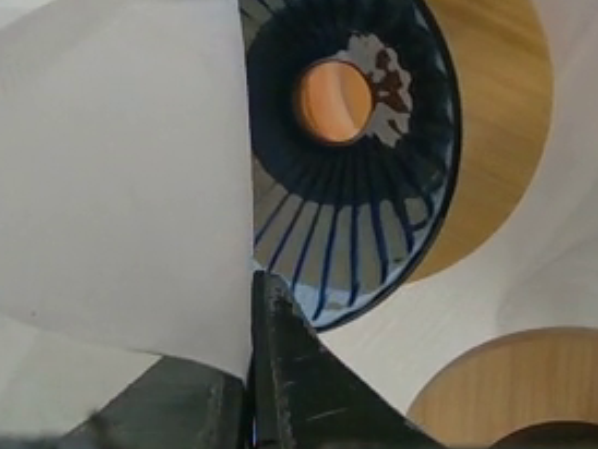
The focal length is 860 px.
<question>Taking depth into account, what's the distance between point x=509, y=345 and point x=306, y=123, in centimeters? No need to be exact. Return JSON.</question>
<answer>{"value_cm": 9}</answer>
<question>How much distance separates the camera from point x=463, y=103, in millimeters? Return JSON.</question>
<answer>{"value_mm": 248}</answer>
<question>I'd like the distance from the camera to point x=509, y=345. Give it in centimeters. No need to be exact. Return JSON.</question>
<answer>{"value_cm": 26}</answer>
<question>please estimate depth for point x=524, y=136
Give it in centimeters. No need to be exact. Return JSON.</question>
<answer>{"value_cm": 25}</answer>
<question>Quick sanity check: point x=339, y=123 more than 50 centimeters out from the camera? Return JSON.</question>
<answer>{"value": false}</answer>
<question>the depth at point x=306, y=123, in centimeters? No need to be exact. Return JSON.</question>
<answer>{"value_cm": 25}</answer>
